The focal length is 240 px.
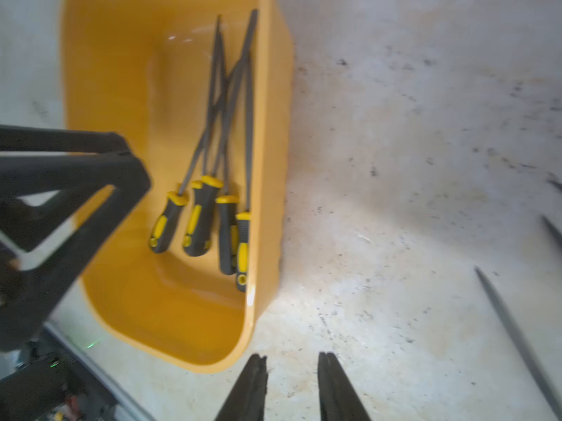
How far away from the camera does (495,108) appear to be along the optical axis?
0.131 meters

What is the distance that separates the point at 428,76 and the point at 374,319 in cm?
15.6

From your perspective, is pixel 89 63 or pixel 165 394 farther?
pixel 165 394

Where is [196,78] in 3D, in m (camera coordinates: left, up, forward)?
(0.072, 0.105, 0.212)

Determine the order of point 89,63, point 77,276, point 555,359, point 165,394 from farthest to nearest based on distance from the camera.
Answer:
point 165,394, point 89,63, point 555,359, point 77,276

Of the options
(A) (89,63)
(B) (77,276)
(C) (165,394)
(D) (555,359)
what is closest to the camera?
(B) (77,276)

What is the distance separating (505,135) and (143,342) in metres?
0.273

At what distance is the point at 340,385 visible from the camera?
0.069m

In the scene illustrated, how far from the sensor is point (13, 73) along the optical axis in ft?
1.111

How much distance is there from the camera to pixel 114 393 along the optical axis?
0.314m

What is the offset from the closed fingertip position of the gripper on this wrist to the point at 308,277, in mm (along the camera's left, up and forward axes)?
(-17, 3, 95)

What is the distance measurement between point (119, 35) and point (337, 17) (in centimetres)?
16.3

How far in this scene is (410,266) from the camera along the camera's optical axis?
0.513 ft

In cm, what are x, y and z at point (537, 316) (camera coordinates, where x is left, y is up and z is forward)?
(-15.2, -5.8, 13.0)

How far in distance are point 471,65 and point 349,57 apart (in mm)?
72

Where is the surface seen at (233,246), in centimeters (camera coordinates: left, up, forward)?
(3.9, -2.8, 19.9)

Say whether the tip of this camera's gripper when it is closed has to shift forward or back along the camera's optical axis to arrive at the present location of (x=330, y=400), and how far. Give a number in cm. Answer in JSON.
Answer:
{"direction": "back", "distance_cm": 2.7}

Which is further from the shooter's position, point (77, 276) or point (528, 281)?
point (528, 281)

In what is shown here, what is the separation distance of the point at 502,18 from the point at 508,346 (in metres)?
0.179

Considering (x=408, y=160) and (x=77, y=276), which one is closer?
(x=77, y=276)

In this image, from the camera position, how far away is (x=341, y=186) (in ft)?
0.559

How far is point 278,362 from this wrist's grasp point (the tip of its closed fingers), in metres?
0.135

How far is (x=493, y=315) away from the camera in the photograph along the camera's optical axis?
0.455 ft

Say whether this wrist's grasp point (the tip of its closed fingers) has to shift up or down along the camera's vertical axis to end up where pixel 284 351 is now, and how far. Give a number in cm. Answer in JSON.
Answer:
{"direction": "down", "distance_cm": 6.2}

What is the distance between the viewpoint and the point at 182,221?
0.231 metres

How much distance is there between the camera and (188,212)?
0.228 m

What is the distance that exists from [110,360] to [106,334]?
34 mm
